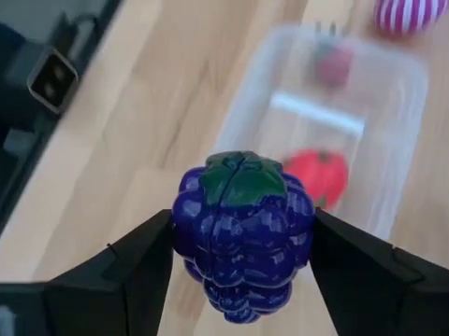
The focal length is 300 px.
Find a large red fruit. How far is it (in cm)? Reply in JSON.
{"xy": [314, 177], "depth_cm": 20.7}
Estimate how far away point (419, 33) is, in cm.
28.3
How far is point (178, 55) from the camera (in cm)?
30.0
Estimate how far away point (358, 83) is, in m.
0.26
